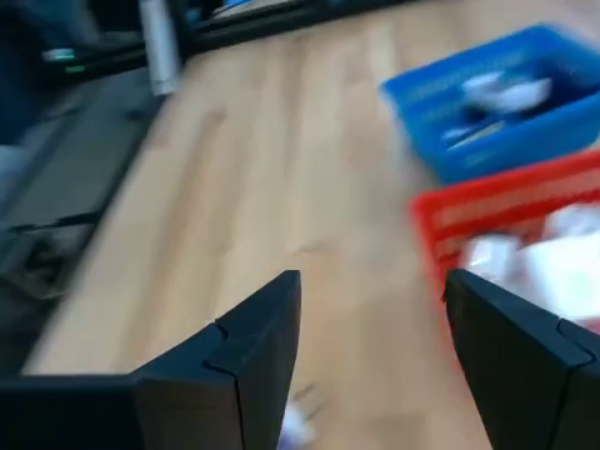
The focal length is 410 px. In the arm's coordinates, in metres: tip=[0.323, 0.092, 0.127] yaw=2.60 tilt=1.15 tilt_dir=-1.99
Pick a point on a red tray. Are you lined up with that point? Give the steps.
Red tray: pixel (520, 210)
Where the gripper would land if lowered straight down: (437, 446)
Offset right in the image ~ 0.072 m
Offset up in the image ~ 0.117 m
Image right, in the arm's axes = (cos(yaw), sin(yaw)) = (cos(2.60), sin(2.60)) = (-0.857, 0.516)
Image up, in the arm's axes = (-sin(yaw), cos(yaw)) = (-0.516, -0.857)
Move = offset right * image right + offset up * image up = 0.072 * (-0.857, 0.516) + 0.117 * (-0.516, -0.857) = (-0.122, -0.063) m
New position = tip + move = (0.323, 0.092) + (-0.122, -0.063) = (0.201, 0.029) m
Length of the move = sqrt((-0.122)**2 + (-0.063)**2) = 0.137 m
Lined up (within 0.02 m)? 0.137 >= 0.02, so no
